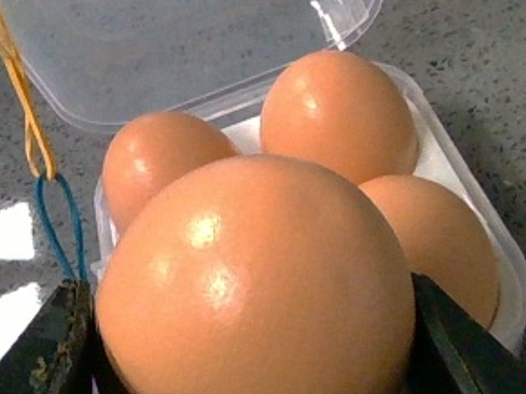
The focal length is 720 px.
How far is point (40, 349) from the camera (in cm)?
8.0
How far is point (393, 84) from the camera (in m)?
0.192
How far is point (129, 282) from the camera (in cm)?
8.6
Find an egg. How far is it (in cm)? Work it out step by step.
Pixel: (255, 308)
Edge pixels: (98, 328), (413, 328)
Apparent size = 413 - 98 = 315 px
Actual size ≈ 3.8 cm
Distance from the camera = focal length * actual size / apparent size = 720 * 3.8 / 315 = 8.7 cm
